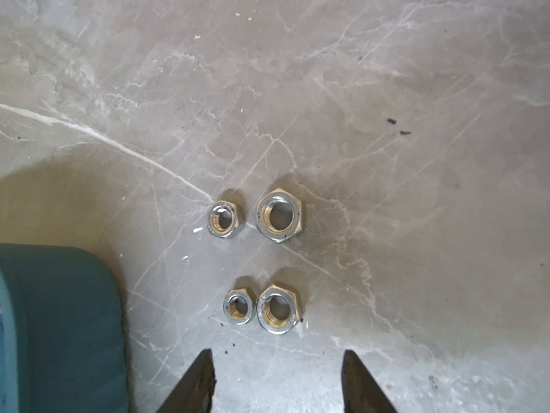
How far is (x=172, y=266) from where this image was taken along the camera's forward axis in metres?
0.164

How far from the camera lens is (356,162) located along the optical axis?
0.143m

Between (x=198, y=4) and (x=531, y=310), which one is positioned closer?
(x=531, y=310)

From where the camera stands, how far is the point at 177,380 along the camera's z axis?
0.156m

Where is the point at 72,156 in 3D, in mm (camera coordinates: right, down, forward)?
(-150, -35, 196)

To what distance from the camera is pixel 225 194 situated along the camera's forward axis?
0.160 metres

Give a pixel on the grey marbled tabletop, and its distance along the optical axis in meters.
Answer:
(461, 137), 0.131 meters

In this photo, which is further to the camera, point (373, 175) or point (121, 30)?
point (121, 30)

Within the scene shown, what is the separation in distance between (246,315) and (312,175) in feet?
0.258

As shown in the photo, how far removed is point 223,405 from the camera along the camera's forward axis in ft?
0.483

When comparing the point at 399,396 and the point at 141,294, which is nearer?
the point at 399,396

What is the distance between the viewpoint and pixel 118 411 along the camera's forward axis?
147 mm

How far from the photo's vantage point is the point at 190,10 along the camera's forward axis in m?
0.181

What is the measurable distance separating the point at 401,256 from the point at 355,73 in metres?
0.093

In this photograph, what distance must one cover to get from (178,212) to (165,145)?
0.043 metres

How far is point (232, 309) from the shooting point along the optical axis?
14.7cm

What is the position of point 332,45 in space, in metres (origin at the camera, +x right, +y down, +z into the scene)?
(0.032, -0.084, 0.153)

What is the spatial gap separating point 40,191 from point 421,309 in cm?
26.5
